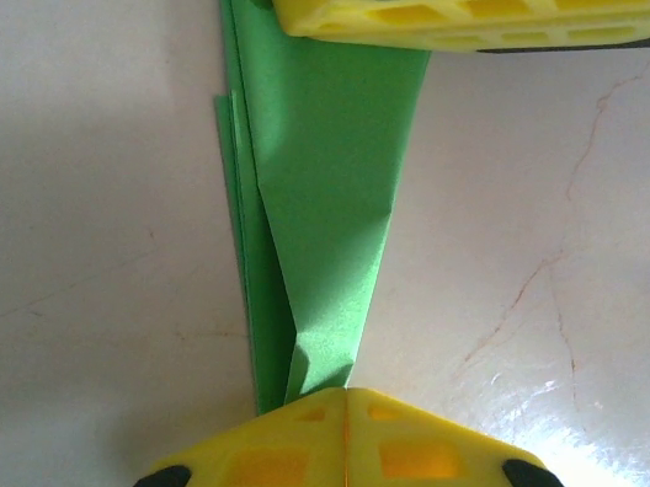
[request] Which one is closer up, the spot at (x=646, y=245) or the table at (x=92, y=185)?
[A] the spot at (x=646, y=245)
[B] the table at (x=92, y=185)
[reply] [B]
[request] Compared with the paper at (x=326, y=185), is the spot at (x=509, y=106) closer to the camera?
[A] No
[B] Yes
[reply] [A]
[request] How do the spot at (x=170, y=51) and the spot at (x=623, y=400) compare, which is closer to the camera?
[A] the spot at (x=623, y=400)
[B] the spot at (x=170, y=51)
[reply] [B]
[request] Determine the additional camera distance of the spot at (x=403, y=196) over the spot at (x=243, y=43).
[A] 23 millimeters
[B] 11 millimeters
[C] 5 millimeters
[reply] [A]
